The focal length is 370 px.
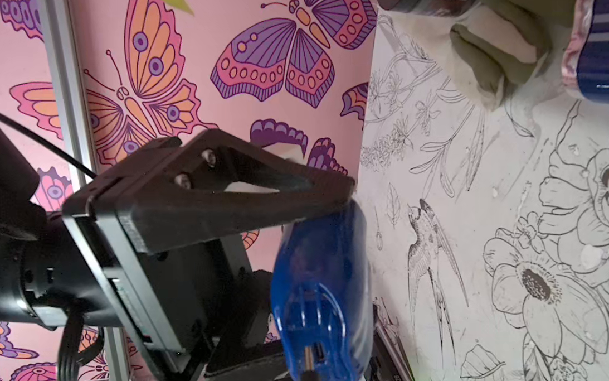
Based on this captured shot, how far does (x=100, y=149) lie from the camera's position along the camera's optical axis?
56.0 centimetres

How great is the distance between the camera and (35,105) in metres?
0.526

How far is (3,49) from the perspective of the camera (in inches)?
19.59

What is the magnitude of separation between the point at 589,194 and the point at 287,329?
0.595ft

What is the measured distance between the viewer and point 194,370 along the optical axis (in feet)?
0.579

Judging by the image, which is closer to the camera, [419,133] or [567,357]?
[567,357]

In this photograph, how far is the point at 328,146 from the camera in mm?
623

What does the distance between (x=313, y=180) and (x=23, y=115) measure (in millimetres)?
553

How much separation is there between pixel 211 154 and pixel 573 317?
215 mm

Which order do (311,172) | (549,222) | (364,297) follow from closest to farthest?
(364,297) → (311,172) → (549,222)

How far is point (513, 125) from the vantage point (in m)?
0.254

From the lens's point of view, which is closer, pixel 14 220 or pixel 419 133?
pixel 14 220

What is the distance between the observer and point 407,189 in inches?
15.90

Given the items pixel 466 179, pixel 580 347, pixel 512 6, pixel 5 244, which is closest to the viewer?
pixel 5 244

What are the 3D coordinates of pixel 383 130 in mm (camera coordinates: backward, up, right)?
(-464, 67, 97)

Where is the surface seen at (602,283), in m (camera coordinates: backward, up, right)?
(-0.191, -0.045, 0.156)

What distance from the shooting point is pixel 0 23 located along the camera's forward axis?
0.488 m

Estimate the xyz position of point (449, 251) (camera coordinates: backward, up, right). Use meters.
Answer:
(-0.326, -0.050, 0.128)

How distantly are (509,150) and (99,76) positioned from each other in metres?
0.512

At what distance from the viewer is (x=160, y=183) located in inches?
5.38

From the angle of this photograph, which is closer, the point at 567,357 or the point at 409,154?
the point at 567,357

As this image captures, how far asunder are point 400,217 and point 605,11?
0.278 meters

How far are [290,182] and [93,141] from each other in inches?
19.61
